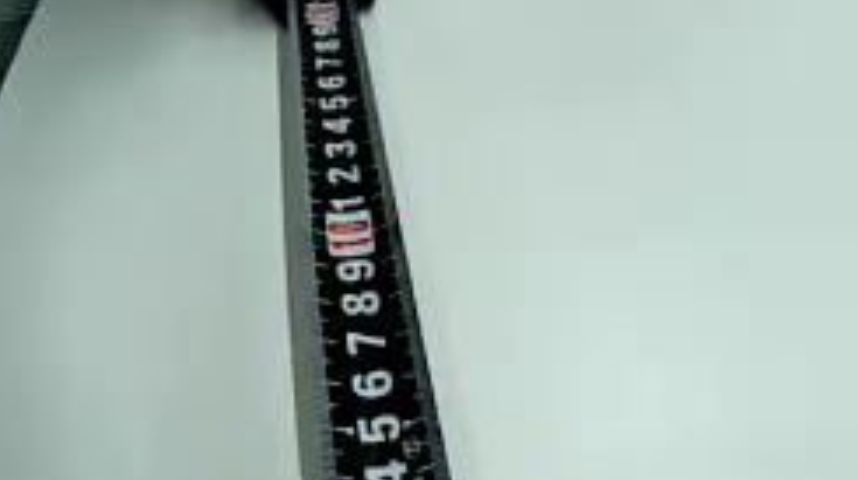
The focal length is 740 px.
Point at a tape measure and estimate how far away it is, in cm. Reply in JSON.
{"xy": [379, 467], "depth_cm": 13.6}
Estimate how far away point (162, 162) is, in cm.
19.9
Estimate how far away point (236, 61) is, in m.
0.23
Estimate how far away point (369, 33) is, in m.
0.23
